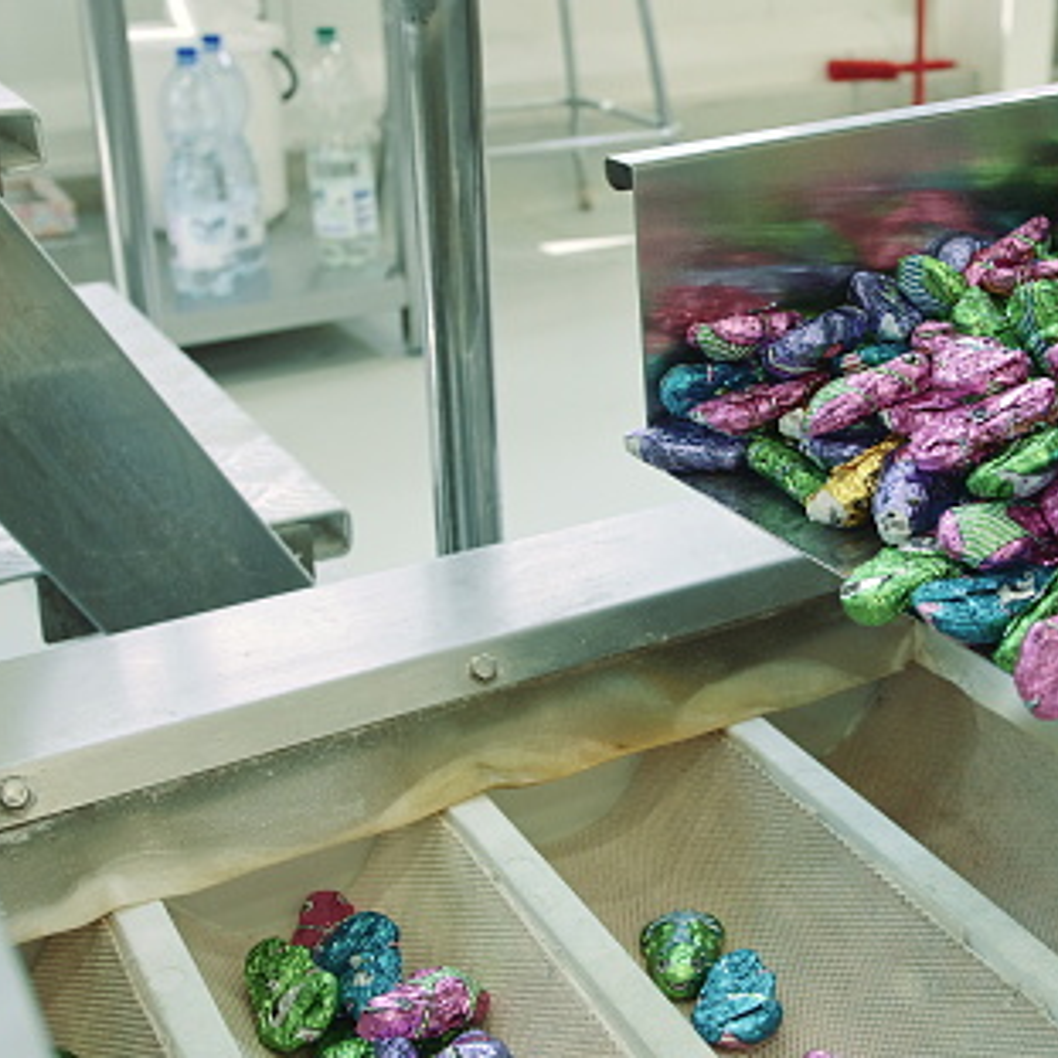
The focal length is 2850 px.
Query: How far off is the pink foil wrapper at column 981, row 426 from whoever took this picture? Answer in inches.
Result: 29.9 inches
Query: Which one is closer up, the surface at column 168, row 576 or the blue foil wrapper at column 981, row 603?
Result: the blue foil wrapper at column 981, row 603
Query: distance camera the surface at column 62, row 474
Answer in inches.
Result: 34.6 inches
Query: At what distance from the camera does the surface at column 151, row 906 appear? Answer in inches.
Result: 29.8 inches
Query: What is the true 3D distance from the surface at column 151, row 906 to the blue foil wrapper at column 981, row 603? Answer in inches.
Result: 9.3 inches
